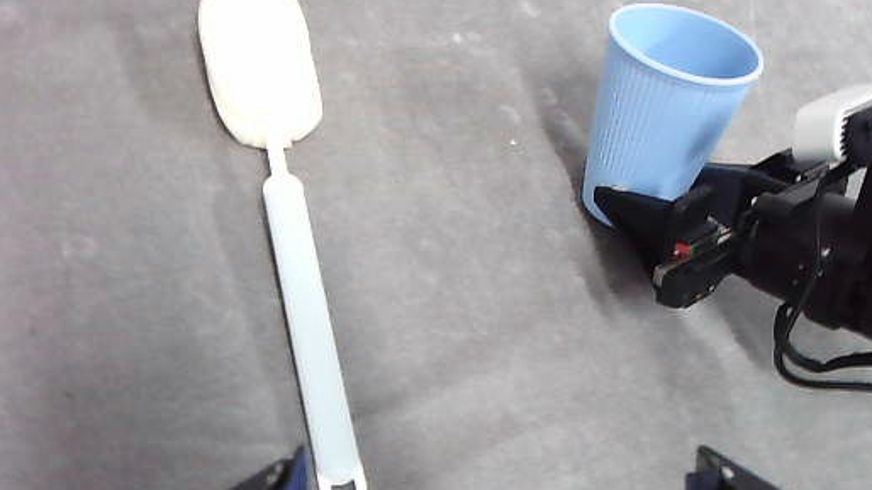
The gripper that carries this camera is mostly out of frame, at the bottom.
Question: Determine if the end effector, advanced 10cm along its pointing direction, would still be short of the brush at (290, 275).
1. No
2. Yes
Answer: 2. Yes

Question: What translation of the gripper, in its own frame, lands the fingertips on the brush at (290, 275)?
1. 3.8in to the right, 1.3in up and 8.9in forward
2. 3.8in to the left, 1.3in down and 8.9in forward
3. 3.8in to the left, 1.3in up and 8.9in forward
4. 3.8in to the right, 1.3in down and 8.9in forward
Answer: 2. 3.8in to the left, 1.3in down and 8.9in forward

